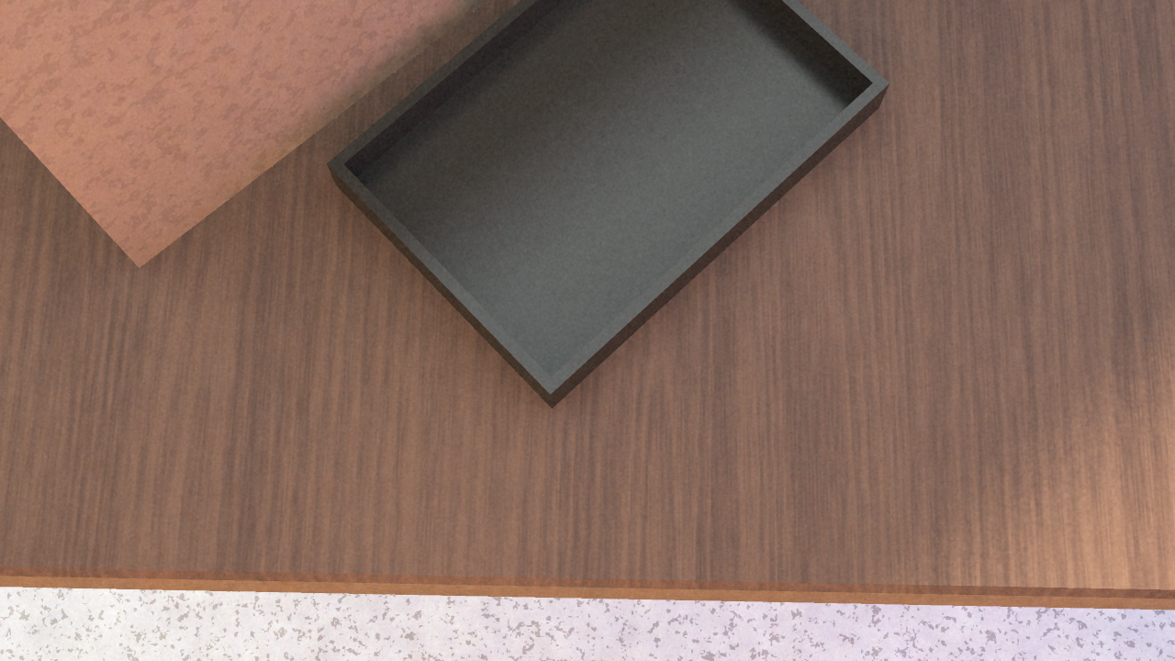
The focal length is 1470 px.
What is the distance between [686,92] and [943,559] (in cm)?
14.0

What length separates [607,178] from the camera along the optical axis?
39.2 cm

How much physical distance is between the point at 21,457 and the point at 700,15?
0.214 meters

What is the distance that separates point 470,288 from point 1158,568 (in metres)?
0.186

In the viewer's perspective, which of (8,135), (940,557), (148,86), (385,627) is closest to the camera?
(148,86)

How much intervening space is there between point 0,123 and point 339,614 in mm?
695

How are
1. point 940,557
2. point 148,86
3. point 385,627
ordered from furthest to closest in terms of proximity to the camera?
point 385,627
point 940,557
point 148,86

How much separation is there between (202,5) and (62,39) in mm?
34

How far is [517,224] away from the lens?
388 mm

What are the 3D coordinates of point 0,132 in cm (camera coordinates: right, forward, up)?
(-15.9, 39.9, 5.4)

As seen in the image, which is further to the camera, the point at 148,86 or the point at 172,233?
the point at 172,233

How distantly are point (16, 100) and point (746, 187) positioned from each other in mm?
183

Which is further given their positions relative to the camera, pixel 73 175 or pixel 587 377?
pixel 587 377

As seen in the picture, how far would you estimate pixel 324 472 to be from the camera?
0.373m

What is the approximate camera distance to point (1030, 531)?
1.207 ft

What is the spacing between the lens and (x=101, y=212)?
353mm

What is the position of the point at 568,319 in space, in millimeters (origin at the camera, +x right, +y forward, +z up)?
(-5, 381, 3)

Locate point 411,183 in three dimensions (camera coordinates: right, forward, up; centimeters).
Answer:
(-4.7, 39.1, 3.9)

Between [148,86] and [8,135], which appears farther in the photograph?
[8,135]

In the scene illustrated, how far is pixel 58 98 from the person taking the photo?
306 mm

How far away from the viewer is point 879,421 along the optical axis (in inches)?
14.80

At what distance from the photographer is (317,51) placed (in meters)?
0.366

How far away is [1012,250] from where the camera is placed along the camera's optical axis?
0.389m
